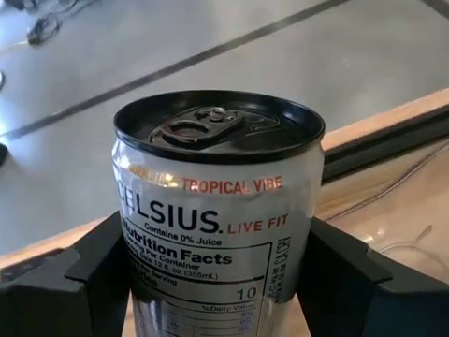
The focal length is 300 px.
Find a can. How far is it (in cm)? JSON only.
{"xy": [219, 158], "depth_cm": 5.9}
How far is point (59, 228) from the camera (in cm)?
137.1
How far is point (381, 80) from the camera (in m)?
1.30
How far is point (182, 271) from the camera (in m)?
0.07
